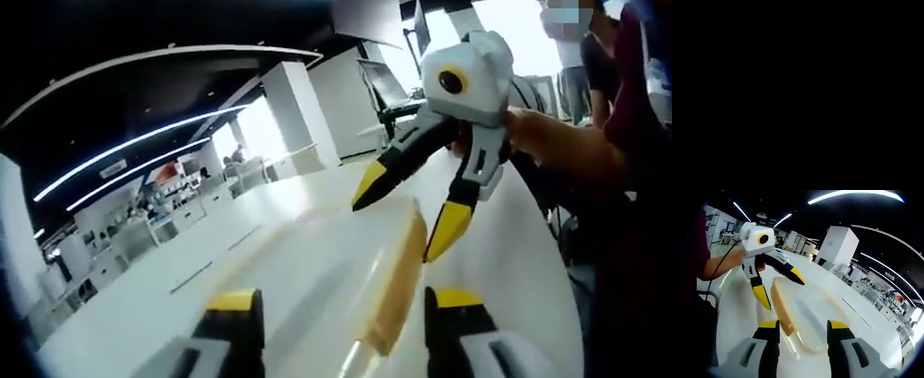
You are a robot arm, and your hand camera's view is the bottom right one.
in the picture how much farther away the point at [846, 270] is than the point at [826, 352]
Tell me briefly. Around 235.8 cm deeper.
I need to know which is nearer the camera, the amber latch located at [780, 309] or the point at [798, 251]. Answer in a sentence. That's the amber latch located at [780, 309].
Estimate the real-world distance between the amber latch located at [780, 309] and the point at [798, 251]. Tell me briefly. Looks like 616.9 cm.
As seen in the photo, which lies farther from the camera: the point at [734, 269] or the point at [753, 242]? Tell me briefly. The point at [734, 269], I'd say.
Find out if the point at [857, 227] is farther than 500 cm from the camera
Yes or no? no
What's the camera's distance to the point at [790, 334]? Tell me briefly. About 9.9 cm from the camera.
